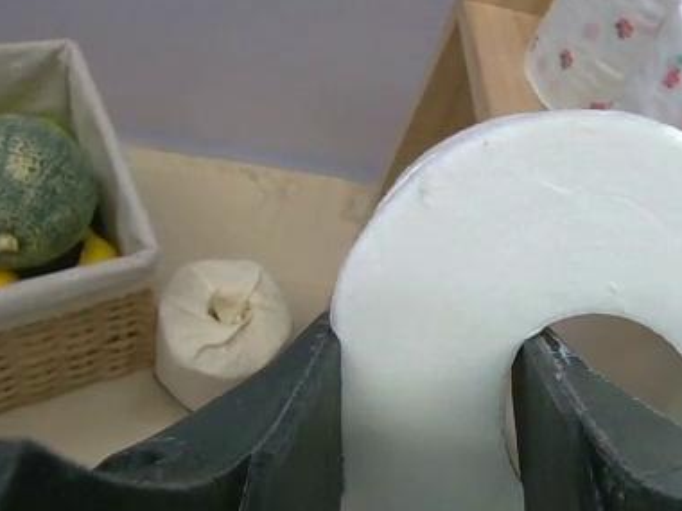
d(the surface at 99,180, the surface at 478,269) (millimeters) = 579
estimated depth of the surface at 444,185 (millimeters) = 116
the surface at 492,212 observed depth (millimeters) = 116
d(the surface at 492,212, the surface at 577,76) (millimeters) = 261
